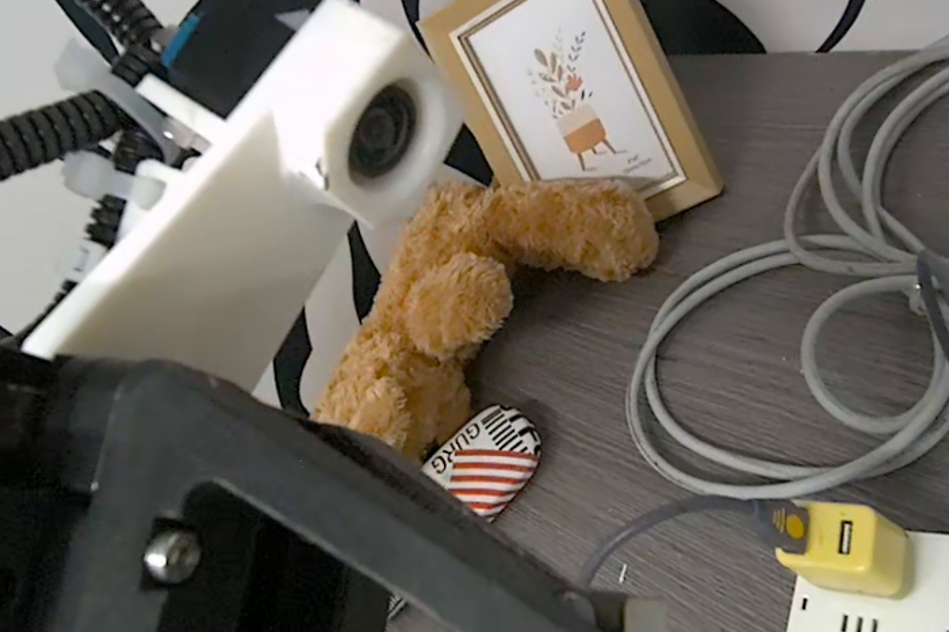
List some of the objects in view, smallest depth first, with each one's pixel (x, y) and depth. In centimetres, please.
yellow usb charger: [835, 547], 35.4 cm
red striped object: [490, 459], 57.1 cm
brown plush toy: [400, 382], 58.8 cm

